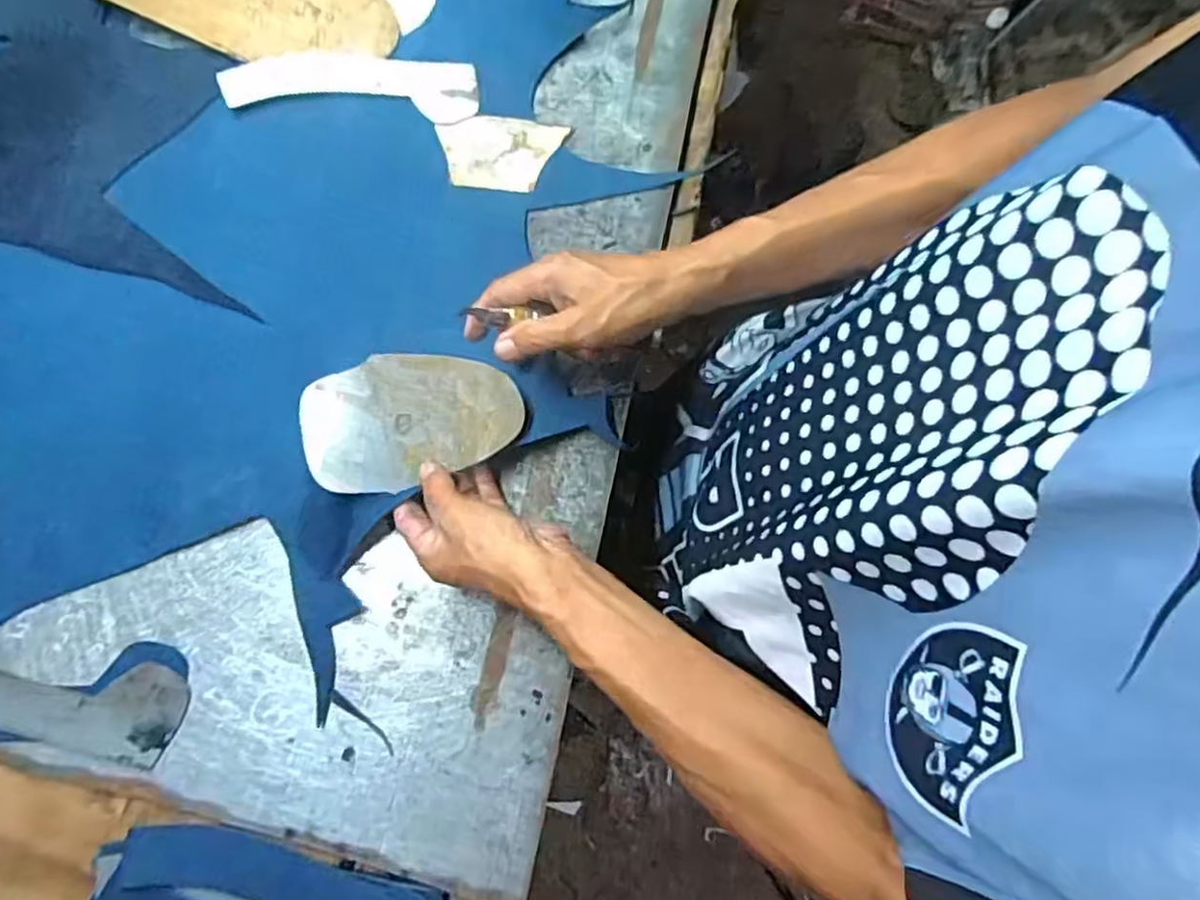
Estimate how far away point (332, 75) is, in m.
0.58
